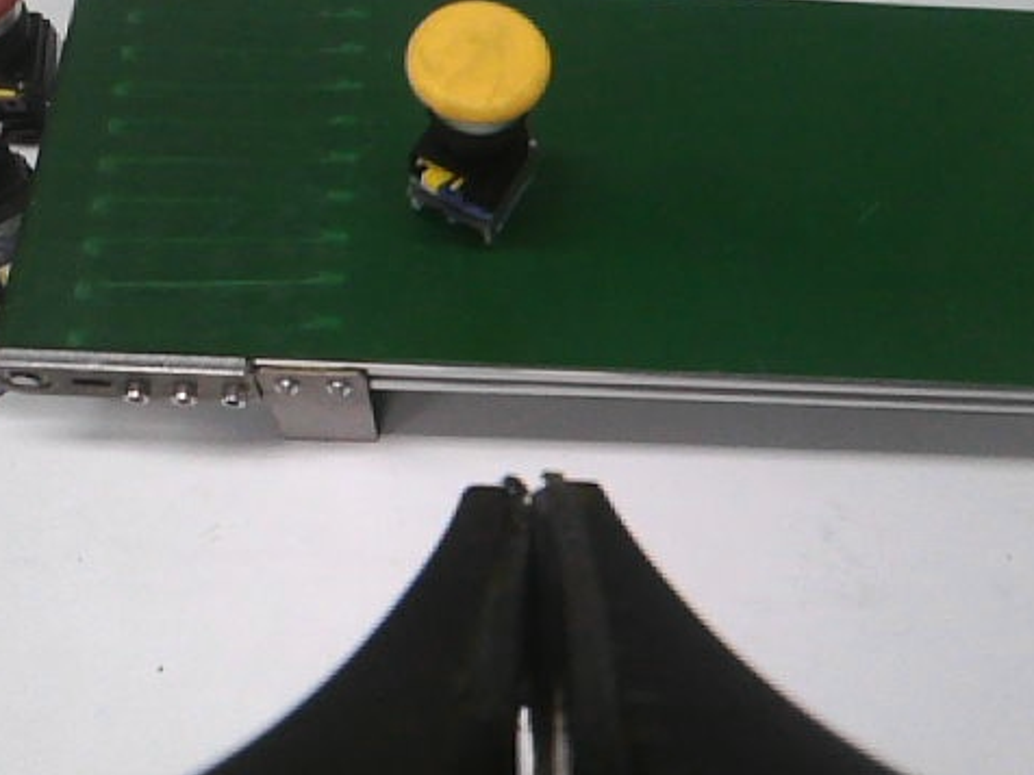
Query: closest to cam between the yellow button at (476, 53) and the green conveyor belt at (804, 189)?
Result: yellow button
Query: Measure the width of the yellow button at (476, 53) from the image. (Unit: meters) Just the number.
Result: 0.039
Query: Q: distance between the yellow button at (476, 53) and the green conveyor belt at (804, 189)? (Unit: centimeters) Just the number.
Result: 12.8
